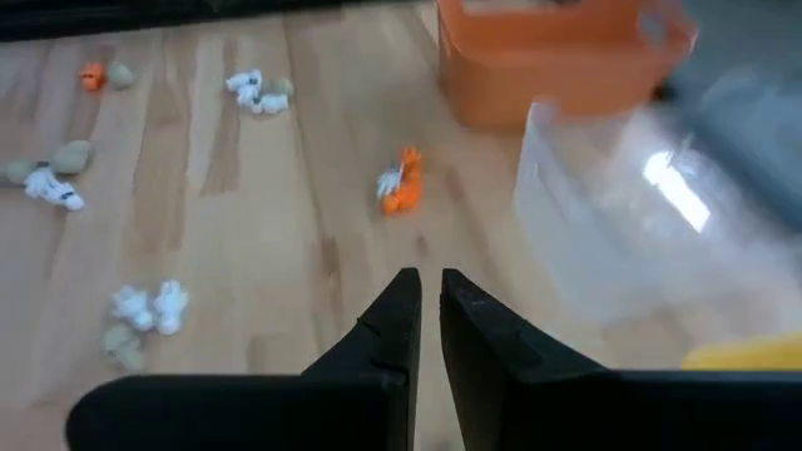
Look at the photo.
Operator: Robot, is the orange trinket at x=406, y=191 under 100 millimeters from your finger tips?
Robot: no
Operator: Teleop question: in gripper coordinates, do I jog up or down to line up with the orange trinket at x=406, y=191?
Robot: down
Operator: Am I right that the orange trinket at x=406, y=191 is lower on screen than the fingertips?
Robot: no
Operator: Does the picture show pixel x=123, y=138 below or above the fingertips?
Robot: above
